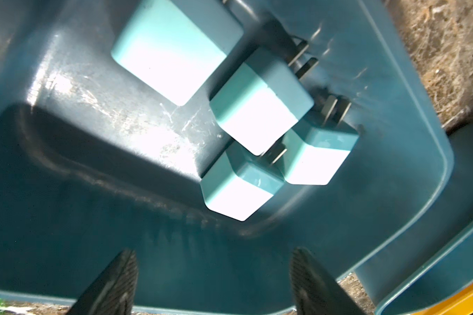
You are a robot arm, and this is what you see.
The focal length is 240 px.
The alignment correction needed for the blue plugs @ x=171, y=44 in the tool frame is one inch left and three inches up.
